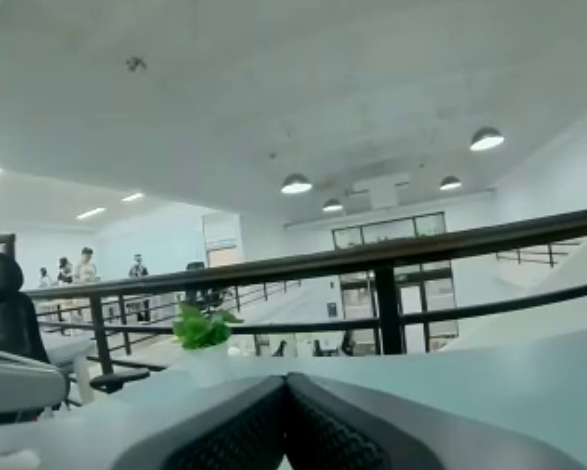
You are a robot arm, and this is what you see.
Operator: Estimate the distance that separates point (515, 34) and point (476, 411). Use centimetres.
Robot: I get 480.2 centimetres.
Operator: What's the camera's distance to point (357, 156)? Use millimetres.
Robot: 6044 millimetres, roughly.
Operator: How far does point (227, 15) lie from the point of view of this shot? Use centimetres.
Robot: 252.0 centimetres.
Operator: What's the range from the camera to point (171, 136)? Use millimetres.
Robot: Roughly 3712 millimetres from the viewpoint.
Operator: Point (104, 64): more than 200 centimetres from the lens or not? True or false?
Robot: true
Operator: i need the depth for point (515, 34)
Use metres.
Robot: The camera is 2.814 metres from point (515, 34).
